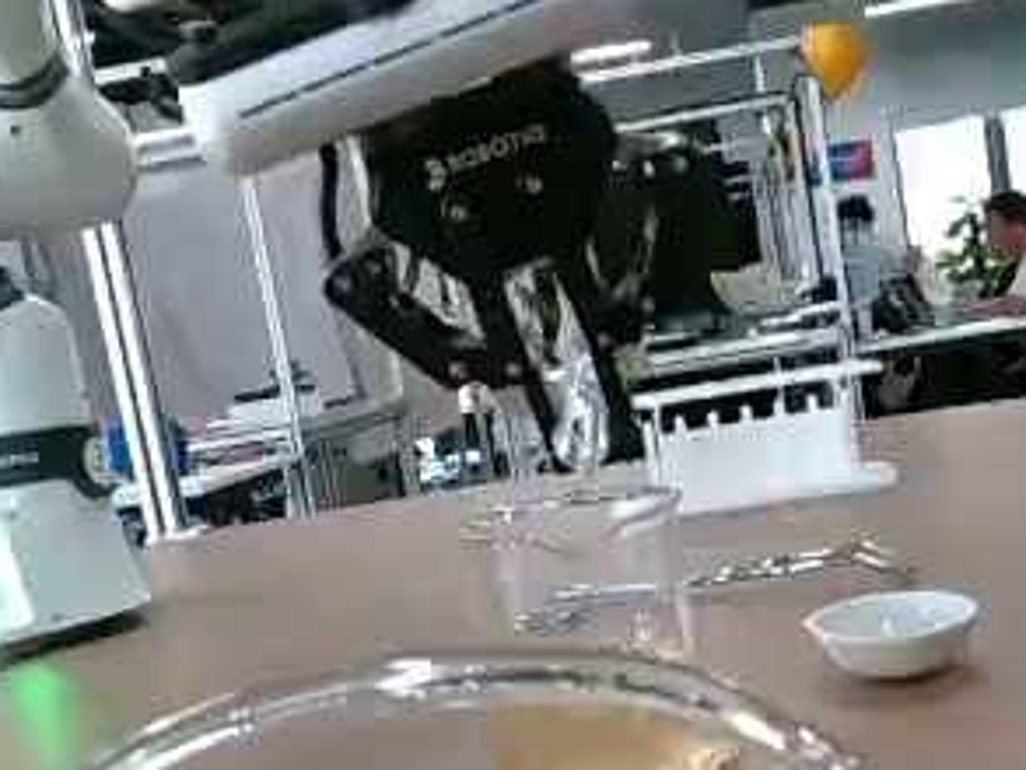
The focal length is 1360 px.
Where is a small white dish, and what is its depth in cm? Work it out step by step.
Position in the image: (905, 631)
Endpoints: (817, 637), (968, 637)
Size in pixels = 968 - 817 = 151 px
True size ≈ 5.8 cm
Depth = focal length × true size / size in pixels = 1360 × 5.8 / 151 = 52.2 cm
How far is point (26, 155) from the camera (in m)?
0.892
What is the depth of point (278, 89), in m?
0.360
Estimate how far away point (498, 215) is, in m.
0.410
